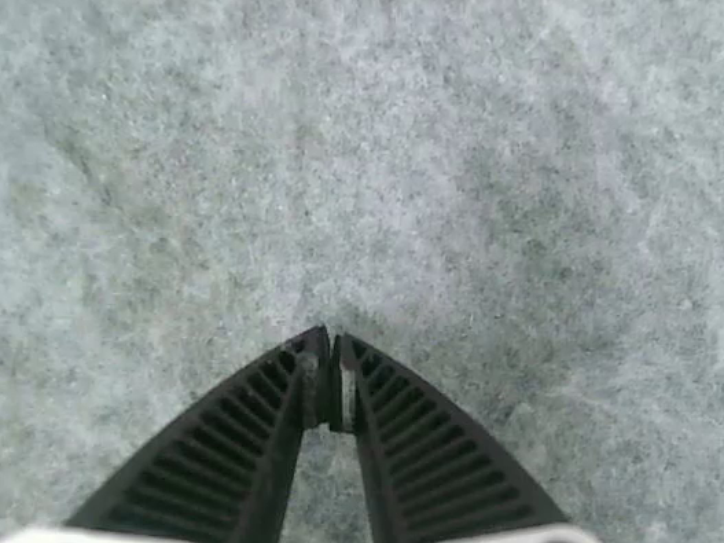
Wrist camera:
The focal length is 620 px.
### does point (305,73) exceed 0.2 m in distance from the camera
no

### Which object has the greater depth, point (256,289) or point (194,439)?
point (256,289)

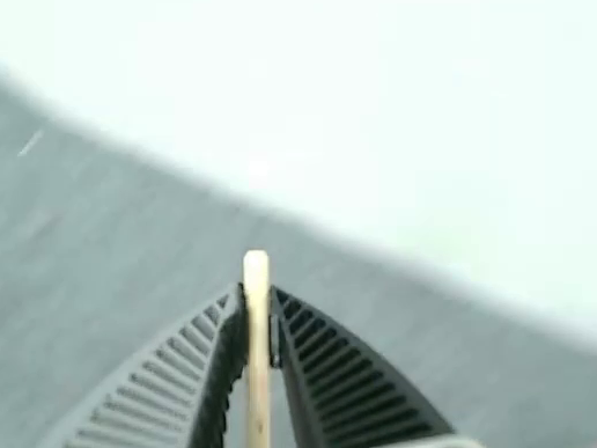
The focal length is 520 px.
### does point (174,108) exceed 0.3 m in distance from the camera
yes

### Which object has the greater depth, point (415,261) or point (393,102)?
point (415,261)

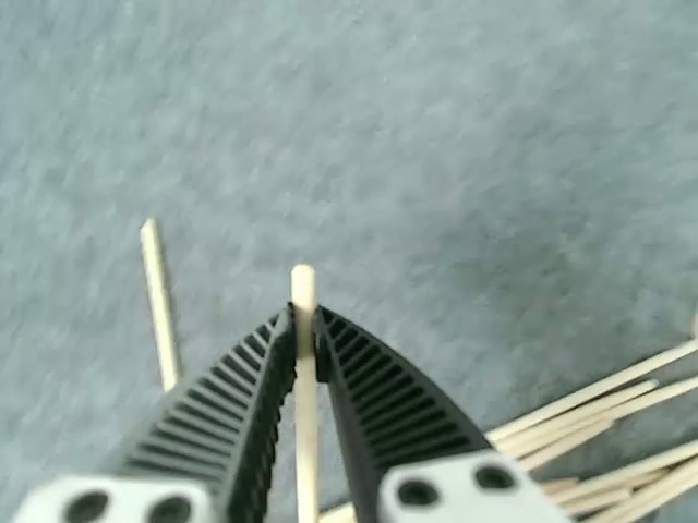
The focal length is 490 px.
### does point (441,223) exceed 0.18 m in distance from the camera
yes

